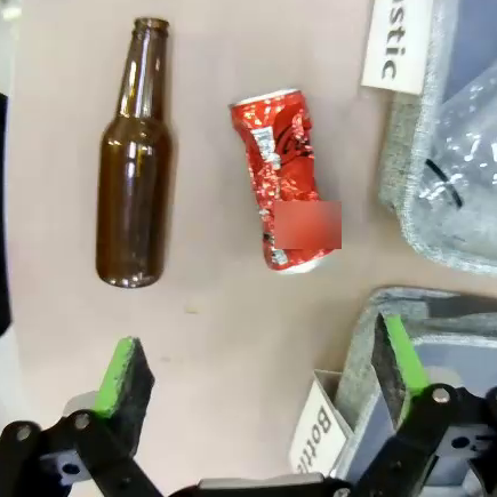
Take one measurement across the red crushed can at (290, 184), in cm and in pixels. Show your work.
True size ≈ 11.7 cm
Edge pixels: (269, 94), (311, 267)
Size in the image = √((311 - 269)² + (267 - 94)²) = 178 px
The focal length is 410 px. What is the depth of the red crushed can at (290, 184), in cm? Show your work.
Distance from the camera = focal length · true size / size in the image = 410 · 11.7 / 178 = 26.9 cm
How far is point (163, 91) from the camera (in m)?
0.282
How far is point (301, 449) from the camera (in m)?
0.362
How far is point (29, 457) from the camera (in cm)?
8.0
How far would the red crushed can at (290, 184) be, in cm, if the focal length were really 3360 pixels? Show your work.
Distance from the camera = focal length · true size / size in the image = 3360 · 11.7 / 178 = 220.9 cm
